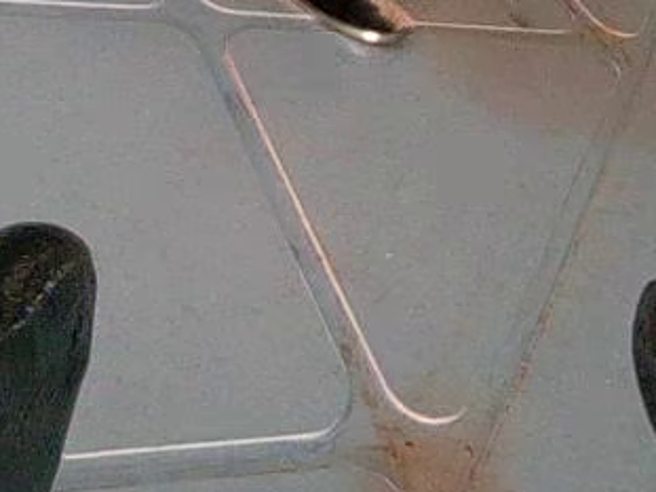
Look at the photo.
[request] Would the spot at pixel (163, 455) be more than 0.2 meters from the camera in this shot?
[A] No
[B] Yes
[reply] [A] No
[request] distance from camera to the spot at pixel (15, 96)?
[A] 0.12 meters
[B] 0.25 meters
[C] 0.09 meters
[D] 0.17 meters
[reply] [D] 0.17 meters
[request] Find which of the spot at pixel (142, 433) and the spot at pixel (650, 32) lies farther from the camera.
[A] the spot at pixel (650, 32)
[B] the spot at pixel (142, 433)
[reply] [A] the spot at pixel (650, 32)
[request] From where the camera sits, does the spot at pixel (285, 406) lie nearer than the spot at pixel (614, 74)?
[A] No
[B] Yes
[reply] [B] Yes
